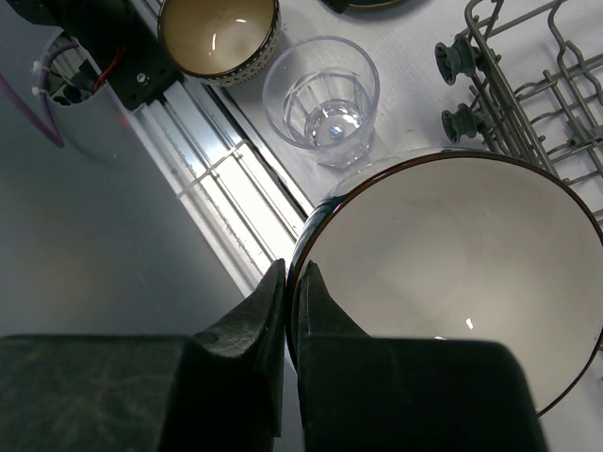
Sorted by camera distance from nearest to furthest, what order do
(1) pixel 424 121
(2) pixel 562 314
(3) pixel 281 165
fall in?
(2) pixel 562 314 < (1) pixel 424 121 < (3) pixel 281 165

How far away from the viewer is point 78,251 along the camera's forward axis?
15.43 inches

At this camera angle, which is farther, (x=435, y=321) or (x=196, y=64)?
(x=196, y=64)

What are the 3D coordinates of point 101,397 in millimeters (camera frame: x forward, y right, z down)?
(31, -18, 15)

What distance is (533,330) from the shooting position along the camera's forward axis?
152mm

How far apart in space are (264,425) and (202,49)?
14.50 inches

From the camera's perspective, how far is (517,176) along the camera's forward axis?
12.9 centimetres

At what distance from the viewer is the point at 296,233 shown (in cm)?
34.5

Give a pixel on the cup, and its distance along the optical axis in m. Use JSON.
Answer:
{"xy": [325, 99], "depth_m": 0.341}

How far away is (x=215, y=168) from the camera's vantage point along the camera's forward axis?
0.37 meters

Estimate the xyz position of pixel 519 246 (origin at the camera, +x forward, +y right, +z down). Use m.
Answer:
(0.156, 0.089, 0.009)

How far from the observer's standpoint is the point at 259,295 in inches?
4.11

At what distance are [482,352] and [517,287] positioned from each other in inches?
5.84

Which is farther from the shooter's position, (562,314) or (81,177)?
(81,177)

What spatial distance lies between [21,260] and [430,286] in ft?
1.45

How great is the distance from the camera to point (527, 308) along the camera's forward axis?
0.16m

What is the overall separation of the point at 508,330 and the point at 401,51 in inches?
10.78

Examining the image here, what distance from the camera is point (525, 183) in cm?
13.0
